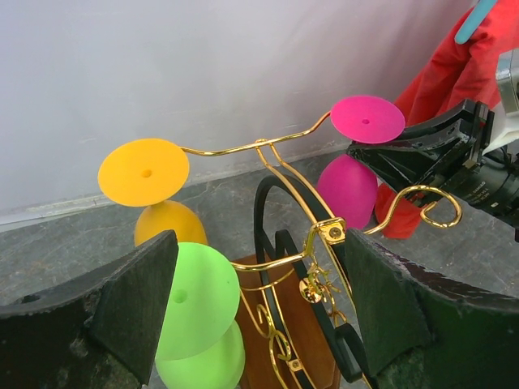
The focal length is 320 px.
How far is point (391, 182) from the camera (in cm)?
34.9
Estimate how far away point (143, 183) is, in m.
0.263
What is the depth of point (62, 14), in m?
0.333
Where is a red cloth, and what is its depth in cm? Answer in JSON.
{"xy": [458, 73], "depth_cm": 31.8}
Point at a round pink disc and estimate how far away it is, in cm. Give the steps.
Pixel: (366, 119)
Opposite edges: (331, 119), (404, 119)
Apparent size = 404 - 331 = 73 px
Real size ~ 7.6 cm
Distance from the camera = focal length * real size / apparent size = 320 * 7.6 / 73 = 33.3 cm
